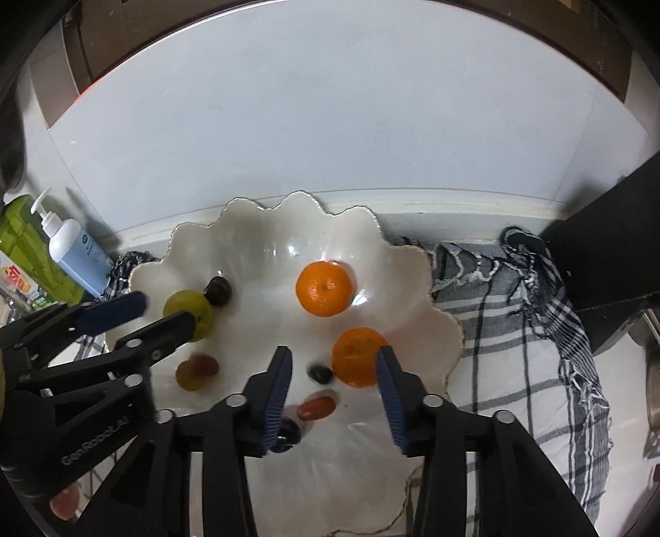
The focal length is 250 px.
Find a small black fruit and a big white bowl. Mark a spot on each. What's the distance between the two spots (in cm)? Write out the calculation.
Small black fruit: at (321, 373), depth: about 19.5 cm
Big white bowl: at (413, 264), depth: about 18.3 cm
Gap across the image: about 11.0 cm
Depth gap = 19.5 - 18.3 = 1.2 cm
Distance = sqrt(gap across the image^2 + depth gap^2) = sqrt(11.0^2 + 1.2^2) = 11.1 cm
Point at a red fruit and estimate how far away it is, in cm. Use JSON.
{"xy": [316, 407], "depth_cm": 17.3}
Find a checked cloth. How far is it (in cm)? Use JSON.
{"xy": [536, 339], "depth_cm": 20.1}
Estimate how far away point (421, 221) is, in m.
0.251
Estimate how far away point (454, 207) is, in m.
0.242
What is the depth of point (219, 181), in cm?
21.8
